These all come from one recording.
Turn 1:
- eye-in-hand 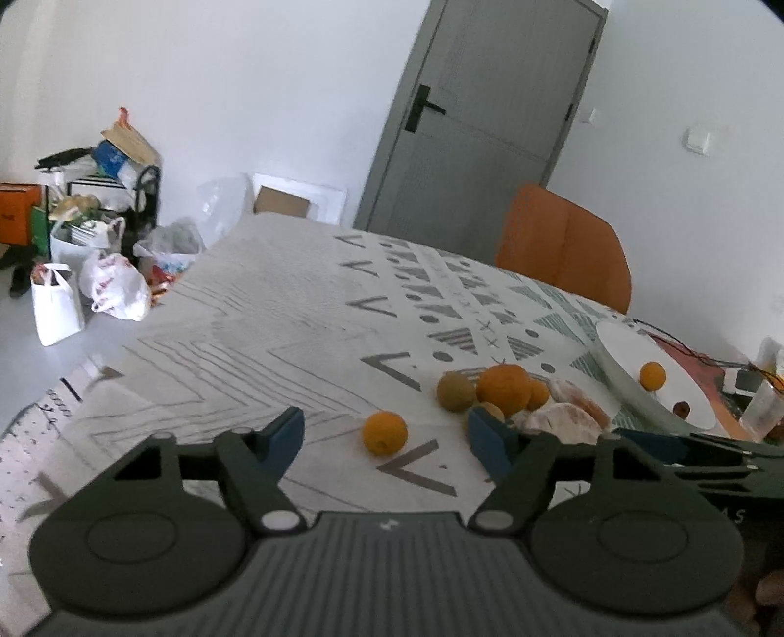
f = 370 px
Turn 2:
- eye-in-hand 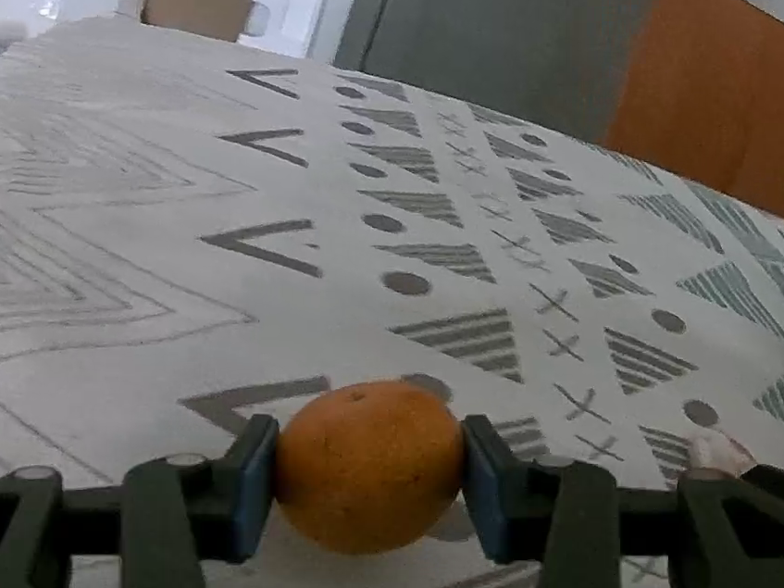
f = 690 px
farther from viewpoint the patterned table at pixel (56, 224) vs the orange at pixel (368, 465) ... The patterned table.
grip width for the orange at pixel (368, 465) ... 3.5 cm.
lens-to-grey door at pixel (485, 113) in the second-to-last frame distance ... 142.0 cm.
